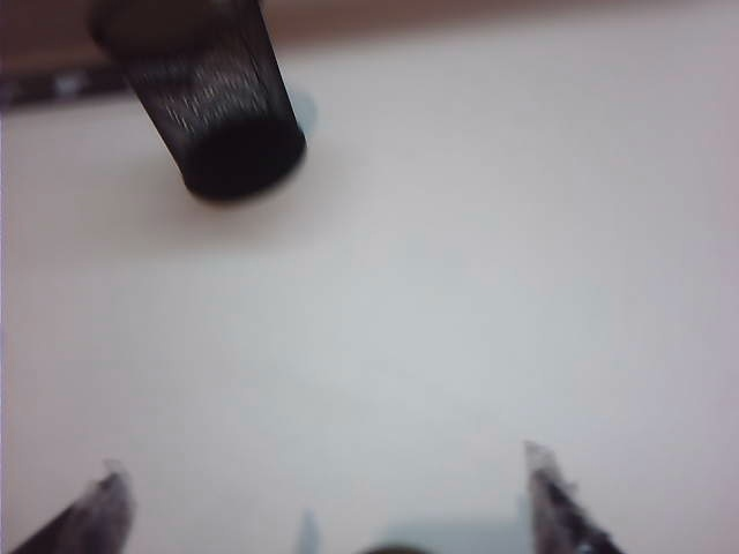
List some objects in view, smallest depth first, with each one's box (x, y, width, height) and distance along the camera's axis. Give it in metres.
black mesh pen holder: [88, 0, 218, 200], 0.264 m
dark round object: [182, 118, 124, 82], 0.308 m

